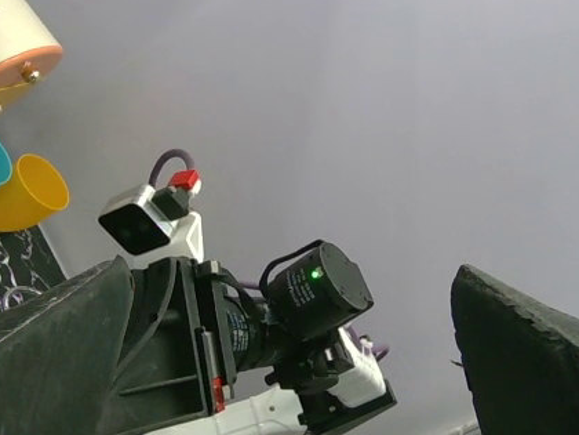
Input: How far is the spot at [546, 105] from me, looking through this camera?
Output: 76.2cm
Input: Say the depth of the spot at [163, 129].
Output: 90.3cm
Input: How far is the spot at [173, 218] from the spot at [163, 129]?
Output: 56.4cm
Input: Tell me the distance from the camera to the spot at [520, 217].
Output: 78.8cm
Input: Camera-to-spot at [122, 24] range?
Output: 91.3cm
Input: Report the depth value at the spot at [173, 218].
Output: 37.4cm
